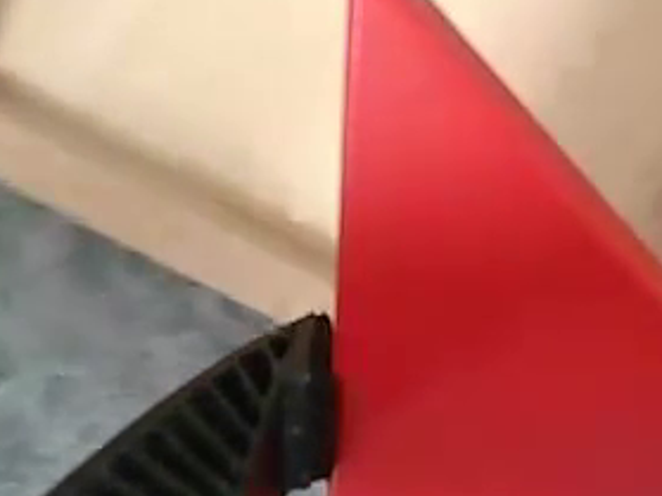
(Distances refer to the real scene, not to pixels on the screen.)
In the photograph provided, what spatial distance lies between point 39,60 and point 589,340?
97 millimetres

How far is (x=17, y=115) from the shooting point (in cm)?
16.5

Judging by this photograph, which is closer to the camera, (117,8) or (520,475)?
(520,475)

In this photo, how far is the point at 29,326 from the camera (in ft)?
0.591

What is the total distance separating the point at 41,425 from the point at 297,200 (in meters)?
0.060

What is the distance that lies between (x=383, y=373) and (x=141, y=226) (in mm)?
68

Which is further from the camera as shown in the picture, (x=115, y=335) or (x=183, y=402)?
(x=115, y=335)

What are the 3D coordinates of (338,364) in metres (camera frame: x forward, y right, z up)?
(0.112, 0.001, -0.012)

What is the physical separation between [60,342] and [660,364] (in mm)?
108

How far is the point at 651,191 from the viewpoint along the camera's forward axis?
16.0cm

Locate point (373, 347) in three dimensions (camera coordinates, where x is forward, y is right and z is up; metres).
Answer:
(0.110, 0.004, -0.010)

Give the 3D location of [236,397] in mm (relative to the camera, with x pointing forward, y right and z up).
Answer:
(110, -9, -15)

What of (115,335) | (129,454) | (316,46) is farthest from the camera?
(115,335)

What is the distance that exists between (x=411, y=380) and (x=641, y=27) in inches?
2.82

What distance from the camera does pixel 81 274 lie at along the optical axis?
0.176m

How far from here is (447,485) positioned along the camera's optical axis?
0.118 metres

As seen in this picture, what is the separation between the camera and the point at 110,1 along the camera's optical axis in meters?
0.158

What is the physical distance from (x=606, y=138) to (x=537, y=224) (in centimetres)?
6.5

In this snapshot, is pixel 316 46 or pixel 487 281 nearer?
pixel 487 281

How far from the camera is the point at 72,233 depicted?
17.3 cm

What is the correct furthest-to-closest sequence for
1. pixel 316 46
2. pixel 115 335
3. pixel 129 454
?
pixel 115 335 → pixel 316 46 → pixel 129 454

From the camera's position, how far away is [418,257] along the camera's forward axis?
0.341 feet

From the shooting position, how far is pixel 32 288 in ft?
0.582
